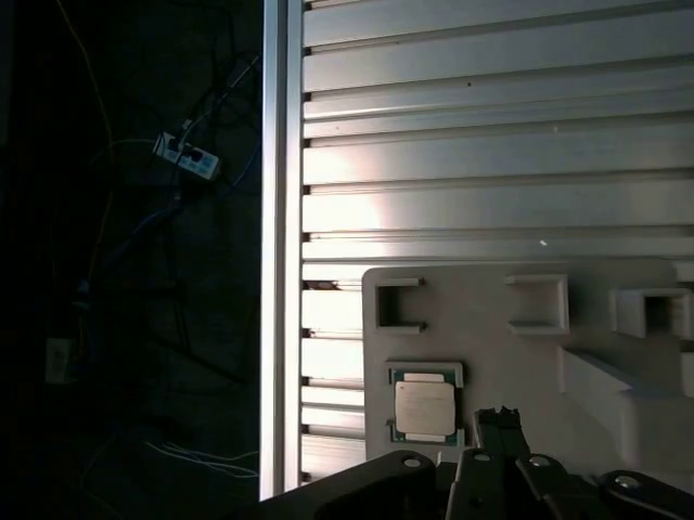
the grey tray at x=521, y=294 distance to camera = 30.1 centimeters
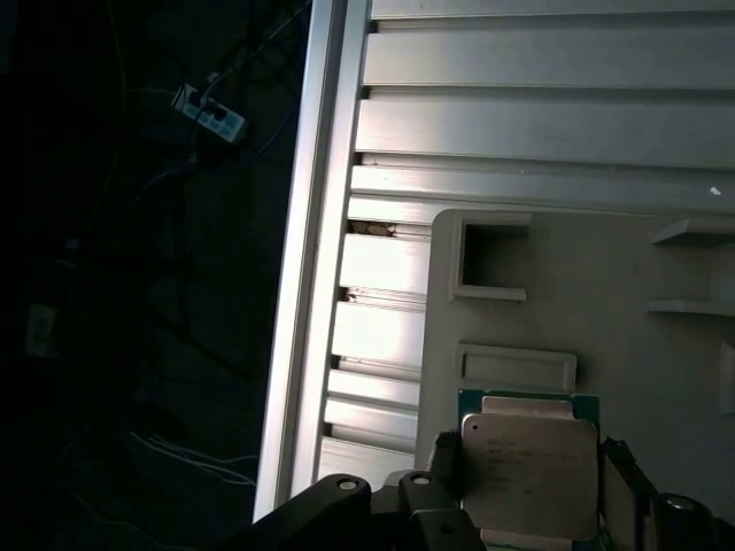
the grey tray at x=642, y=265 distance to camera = 20.7 centimeters
